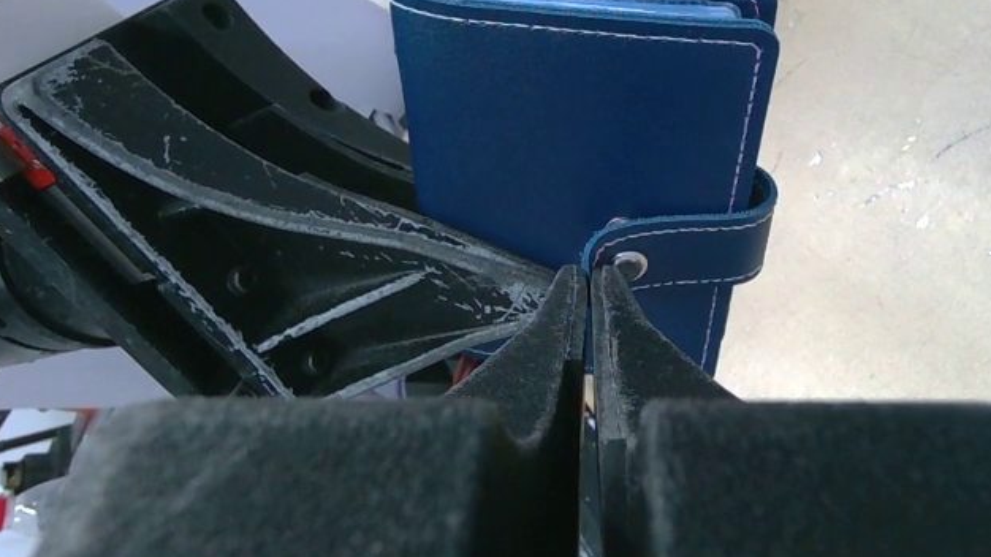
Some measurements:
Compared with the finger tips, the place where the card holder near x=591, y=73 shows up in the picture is higher.
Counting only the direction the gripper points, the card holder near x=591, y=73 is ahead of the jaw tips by 2 centimetres.
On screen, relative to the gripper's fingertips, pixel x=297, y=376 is lower.
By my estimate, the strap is 15 centimetres from the camera.
